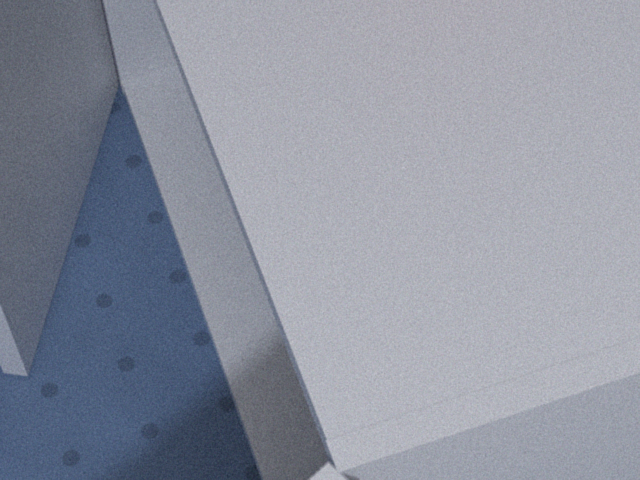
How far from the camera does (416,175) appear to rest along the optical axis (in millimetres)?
581

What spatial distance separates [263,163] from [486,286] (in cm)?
9.7

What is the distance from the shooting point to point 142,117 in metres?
0.959

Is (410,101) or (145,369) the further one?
(145,369)

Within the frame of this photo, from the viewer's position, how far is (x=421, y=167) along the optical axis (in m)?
0.583

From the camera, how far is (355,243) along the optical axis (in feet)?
1.855

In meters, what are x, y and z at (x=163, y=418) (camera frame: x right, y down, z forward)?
(-0.085, 0.097, 0.859)

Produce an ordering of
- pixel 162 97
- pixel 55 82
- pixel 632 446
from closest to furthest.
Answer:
pixel 632 446
pixel 55 82
pixel 162 97

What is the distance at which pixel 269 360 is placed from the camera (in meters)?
0.863

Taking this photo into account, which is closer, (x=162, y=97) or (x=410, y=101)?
(x=410, y=101)

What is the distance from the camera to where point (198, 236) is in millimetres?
909

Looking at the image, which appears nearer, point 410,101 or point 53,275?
point 410,101

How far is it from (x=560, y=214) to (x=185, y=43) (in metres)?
0.163

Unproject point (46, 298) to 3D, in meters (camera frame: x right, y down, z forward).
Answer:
(-0.154, 0.033, 0.889)

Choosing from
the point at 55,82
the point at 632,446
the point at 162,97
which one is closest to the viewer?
the point at 632,446

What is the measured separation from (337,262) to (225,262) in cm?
34.3

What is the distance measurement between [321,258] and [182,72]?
10.7cm

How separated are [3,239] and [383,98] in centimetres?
27.7

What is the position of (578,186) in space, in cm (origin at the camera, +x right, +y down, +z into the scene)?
(9.4, -2.0, 57.6)

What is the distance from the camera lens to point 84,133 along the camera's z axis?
3.028ft

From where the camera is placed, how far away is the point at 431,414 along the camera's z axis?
0.526 meters

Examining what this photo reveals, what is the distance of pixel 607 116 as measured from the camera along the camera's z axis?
1.948 ft

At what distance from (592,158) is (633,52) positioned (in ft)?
0.179
